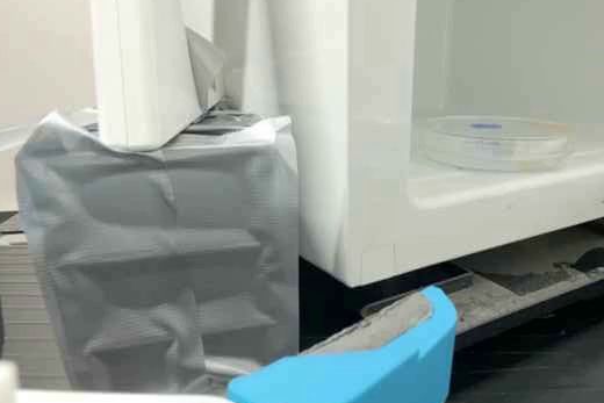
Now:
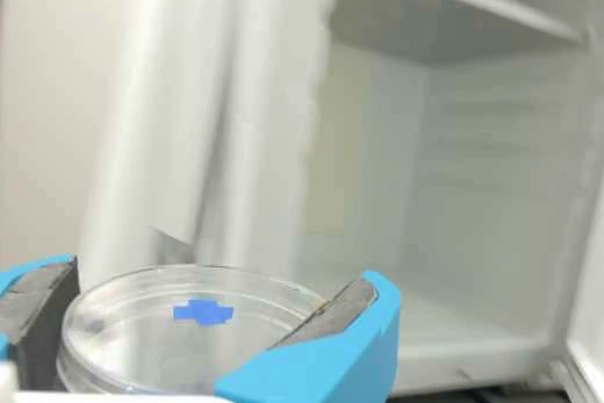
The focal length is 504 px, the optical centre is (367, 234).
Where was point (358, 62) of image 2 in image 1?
out of view
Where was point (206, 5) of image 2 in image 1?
out of view
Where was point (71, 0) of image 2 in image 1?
out of view
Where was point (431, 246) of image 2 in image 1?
[490, 77]
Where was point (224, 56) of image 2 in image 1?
out of view
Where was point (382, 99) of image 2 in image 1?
out of view
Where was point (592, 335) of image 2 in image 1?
out of view
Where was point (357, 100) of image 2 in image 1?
out of view
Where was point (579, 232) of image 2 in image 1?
out of view
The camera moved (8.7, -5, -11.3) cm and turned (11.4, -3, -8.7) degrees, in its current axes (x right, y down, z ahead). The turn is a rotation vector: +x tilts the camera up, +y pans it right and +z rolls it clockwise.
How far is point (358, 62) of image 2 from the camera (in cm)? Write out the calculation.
In image 1: out of view, so can't triangulate
Depth by eye ~ 61.5 cm
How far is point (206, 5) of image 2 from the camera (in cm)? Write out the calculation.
In image 1: out of view, so can't triangulate
Depth by eye ~ 35.0 cm
